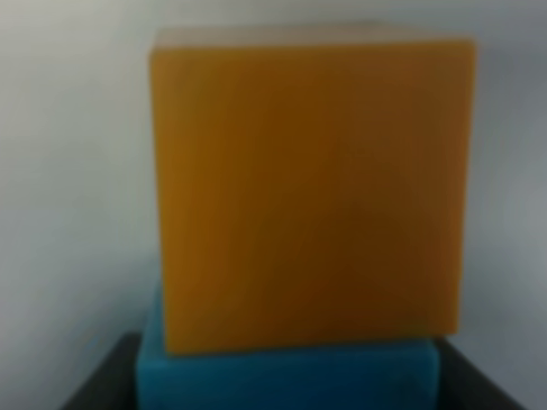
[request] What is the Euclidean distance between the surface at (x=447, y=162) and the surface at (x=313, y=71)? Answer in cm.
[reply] about 2.2 cm
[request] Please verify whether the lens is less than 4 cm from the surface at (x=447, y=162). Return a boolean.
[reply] false
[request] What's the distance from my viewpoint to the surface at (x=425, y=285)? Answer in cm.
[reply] about 9.5 cm
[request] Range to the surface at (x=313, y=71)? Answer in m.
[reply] about 0.082 m
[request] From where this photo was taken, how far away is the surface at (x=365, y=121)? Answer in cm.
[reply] about 8.5 cm
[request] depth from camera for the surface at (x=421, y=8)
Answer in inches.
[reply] about 4.7 in
